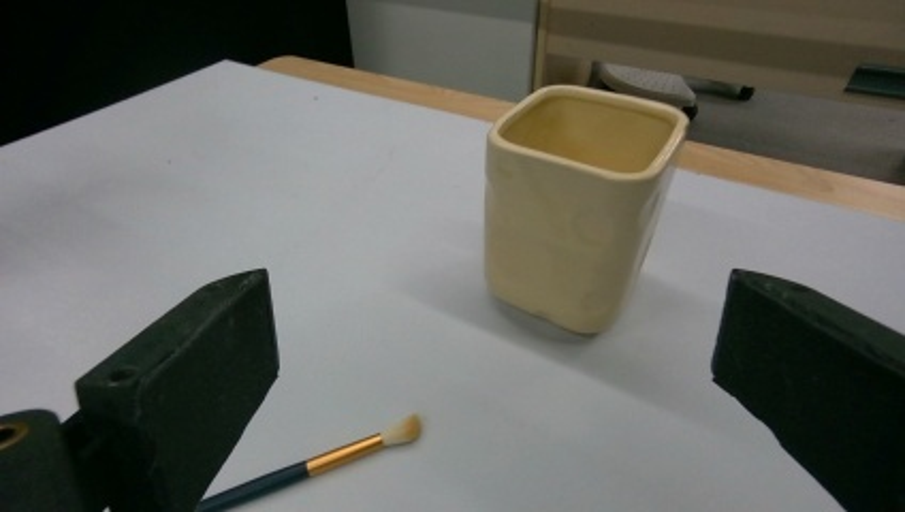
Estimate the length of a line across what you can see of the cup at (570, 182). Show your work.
Actual span ≈ 12.5 cm
Opposite edges: (528, 311), (601, 93)
Span in pixels = √((601 − 528)² + (311 − 93)²) = 230 px
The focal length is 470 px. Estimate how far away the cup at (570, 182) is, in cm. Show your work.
Depth = focal length × actual span ÷ span in pixels = 470 × 12.5 ÷ 230 = 25.5 cm
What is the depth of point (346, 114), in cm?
49.4
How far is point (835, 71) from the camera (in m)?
1.09
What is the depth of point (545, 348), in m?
0.26
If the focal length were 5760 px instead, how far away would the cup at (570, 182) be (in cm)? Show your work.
Depth = focal length × actual span ÷ span in pixels = 5760 × 12.5 ÷ 230 = 313.0 cm
